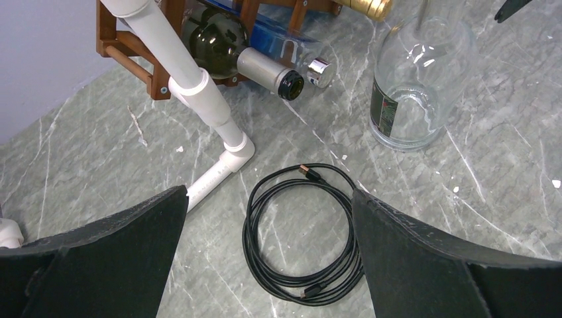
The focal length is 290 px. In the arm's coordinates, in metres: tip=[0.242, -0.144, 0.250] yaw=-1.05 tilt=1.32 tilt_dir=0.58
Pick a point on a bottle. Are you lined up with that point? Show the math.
Bottle: pixel (426, 53)
Going straight down, the gripper lands at: (314, 251)
Offset right in the picture ≈ 0.122 m
Offset up in the picture ≈ 0.149 m
Picture right, in the arm's axes = (cos(yaw), sin(yaw)) = (cos(-1.05), sin(-1.05)) = (0.498, -0.867)
Picture up, in the arm's axes = (-sin(yaw), cos(yaw)) = (0.867, 0.498)
Move = offset right · picture right + offset up · picture up = 0.122 · (0.498, -0.867) + 0.149 · (0.867, 0.498) = (0.190, -0.032) m
New position = tip + move = (0.242, -0.144) + (0.190, -0.032) = (0.432, -0.176) m
Distance to move = √(0.190² + (-0.032)²) = 0.193 m
Lined up (within 0.02 m)? 0.193 ≥ 0.02, so no
